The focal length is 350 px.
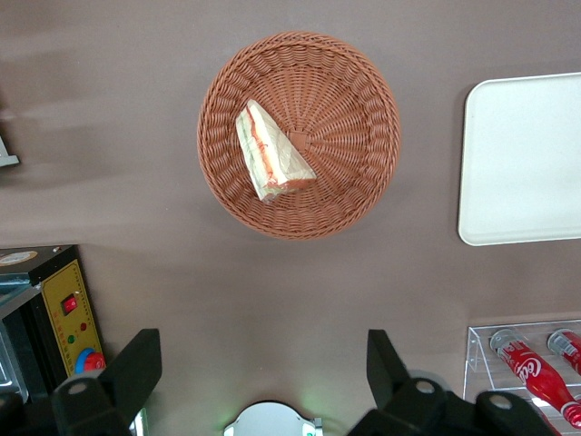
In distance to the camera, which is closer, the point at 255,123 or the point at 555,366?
the point at 255,123

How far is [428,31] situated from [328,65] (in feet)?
0.52

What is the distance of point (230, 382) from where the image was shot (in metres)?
0.70

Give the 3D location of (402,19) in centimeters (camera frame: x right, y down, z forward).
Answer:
(16.0, -29.6, 50.9)

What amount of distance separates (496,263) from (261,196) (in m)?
0.44

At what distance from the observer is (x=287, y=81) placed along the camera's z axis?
0.52m

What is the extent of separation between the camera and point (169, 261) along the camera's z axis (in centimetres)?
62.4

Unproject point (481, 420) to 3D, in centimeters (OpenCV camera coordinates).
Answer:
(5.1, 5.3, 9.4)

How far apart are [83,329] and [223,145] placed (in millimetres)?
412

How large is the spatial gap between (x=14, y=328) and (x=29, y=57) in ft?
1.31

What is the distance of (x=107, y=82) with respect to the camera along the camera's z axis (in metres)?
0.54

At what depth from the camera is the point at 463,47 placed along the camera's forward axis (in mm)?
519

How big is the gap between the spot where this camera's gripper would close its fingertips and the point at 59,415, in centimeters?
8.7

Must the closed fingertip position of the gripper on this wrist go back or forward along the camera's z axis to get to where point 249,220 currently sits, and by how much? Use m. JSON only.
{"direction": "forward", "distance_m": 0.383}

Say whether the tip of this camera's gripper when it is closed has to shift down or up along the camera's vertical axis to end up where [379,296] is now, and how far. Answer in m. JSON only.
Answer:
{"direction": "down", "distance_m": 0.082}

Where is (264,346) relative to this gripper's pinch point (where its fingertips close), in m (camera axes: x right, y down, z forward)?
(-0.042, 0.185, 0.510)

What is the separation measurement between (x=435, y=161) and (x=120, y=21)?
0.53m

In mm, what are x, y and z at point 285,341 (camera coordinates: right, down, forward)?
(-14, 225, 670)

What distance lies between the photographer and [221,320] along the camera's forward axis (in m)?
0.66

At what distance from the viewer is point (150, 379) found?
0.14 m

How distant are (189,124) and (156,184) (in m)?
0.12

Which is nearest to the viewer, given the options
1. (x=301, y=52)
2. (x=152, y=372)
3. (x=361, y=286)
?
(x=152, y=372)

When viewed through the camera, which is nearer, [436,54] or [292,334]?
[436,54]

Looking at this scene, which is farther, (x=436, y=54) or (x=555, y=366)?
(x=555, y=366)

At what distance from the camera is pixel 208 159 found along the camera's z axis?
0.52m

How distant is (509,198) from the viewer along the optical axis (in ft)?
1.91

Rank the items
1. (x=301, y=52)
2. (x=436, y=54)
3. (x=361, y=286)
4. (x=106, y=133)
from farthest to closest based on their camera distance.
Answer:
(x=361, y=286) → (x=106, y=133) → (x=436, y=54) → (x=301, y=52)
